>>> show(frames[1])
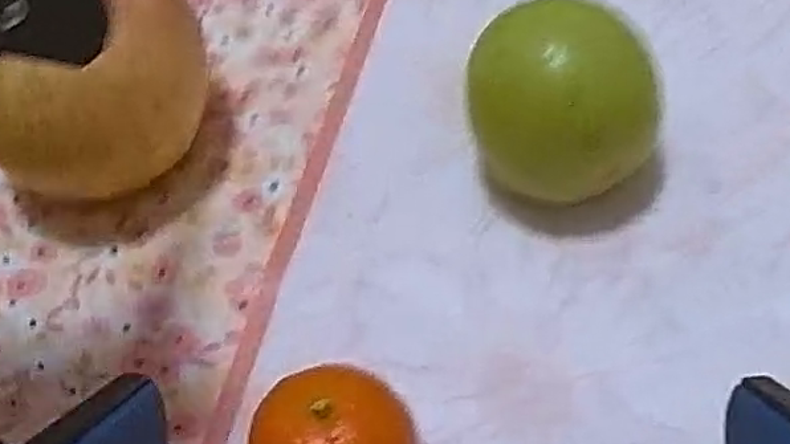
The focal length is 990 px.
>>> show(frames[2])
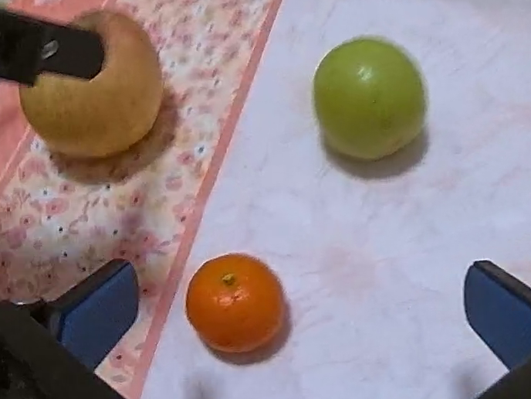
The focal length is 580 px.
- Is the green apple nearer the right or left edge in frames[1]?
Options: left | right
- right
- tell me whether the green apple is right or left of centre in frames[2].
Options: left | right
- right
